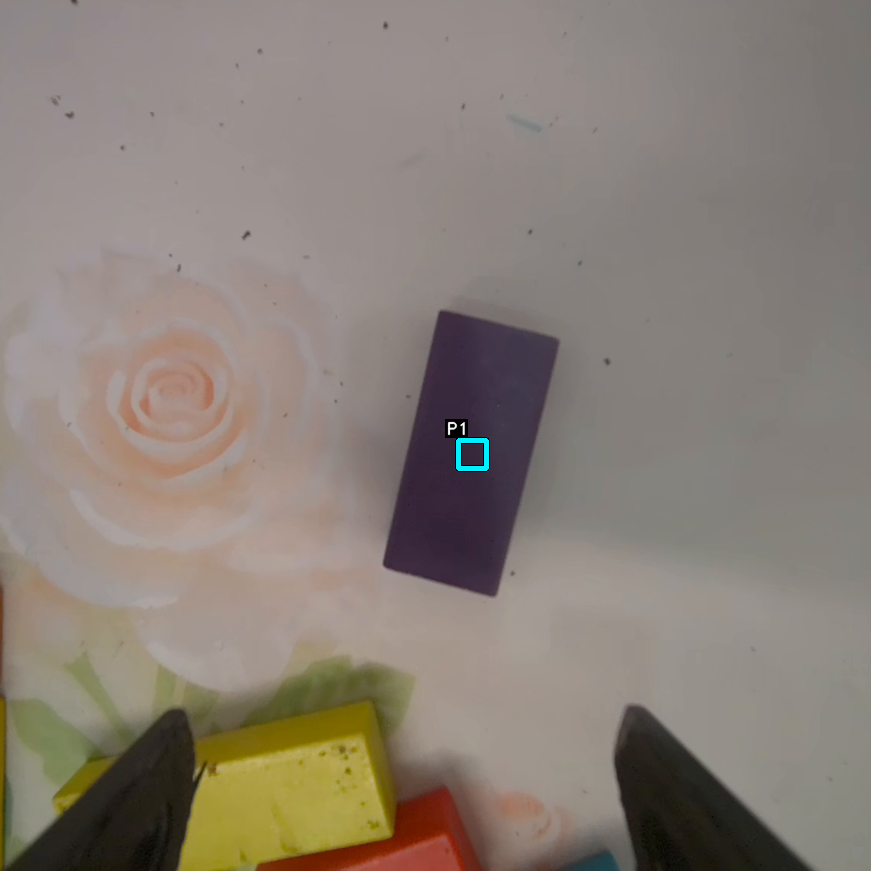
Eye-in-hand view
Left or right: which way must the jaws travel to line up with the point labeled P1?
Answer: right
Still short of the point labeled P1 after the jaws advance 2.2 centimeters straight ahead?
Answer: yes
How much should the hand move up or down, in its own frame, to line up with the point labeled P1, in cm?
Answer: 2.7 centimeters up
